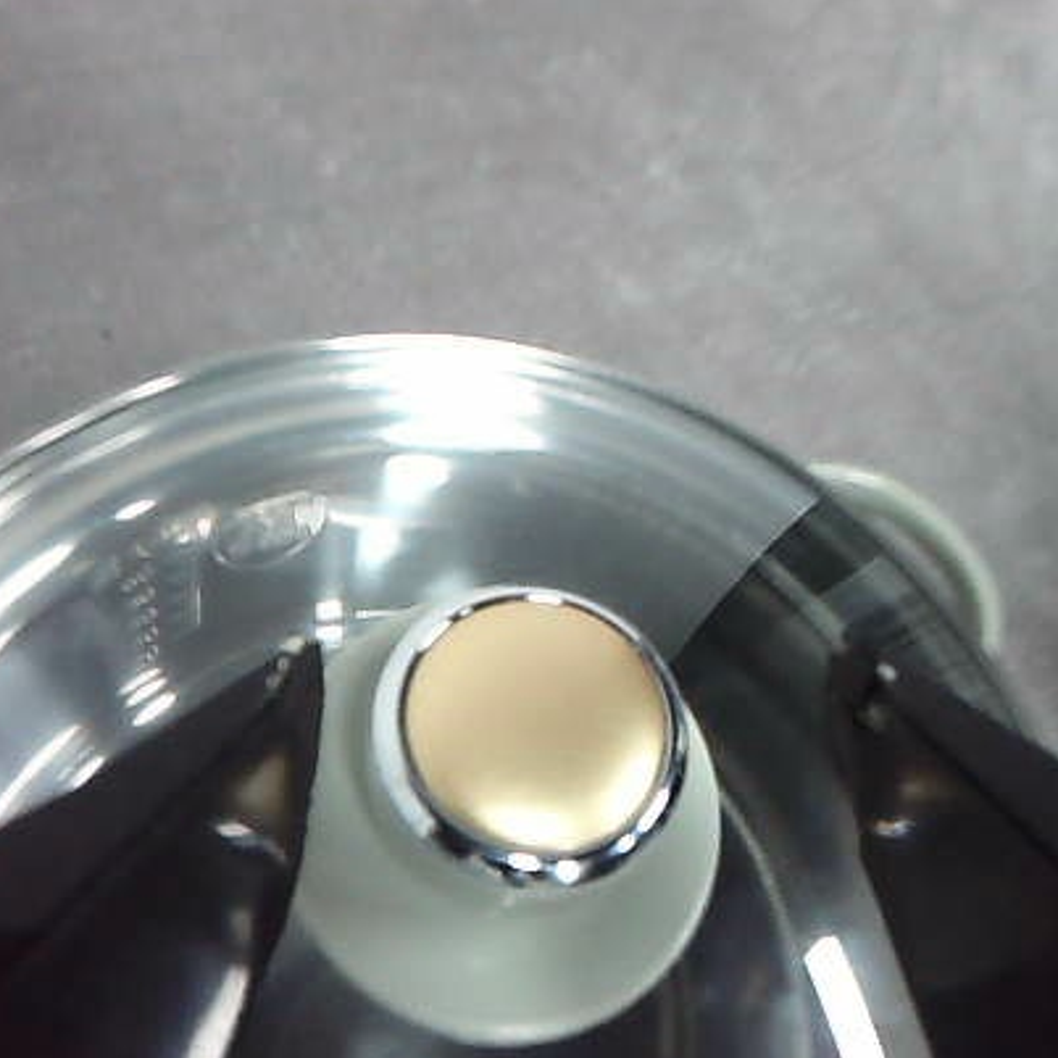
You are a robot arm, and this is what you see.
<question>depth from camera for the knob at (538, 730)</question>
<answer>around 16.7 cm</answer>
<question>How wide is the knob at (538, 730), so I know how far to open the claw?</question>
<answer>around 4.0 cm</answer>
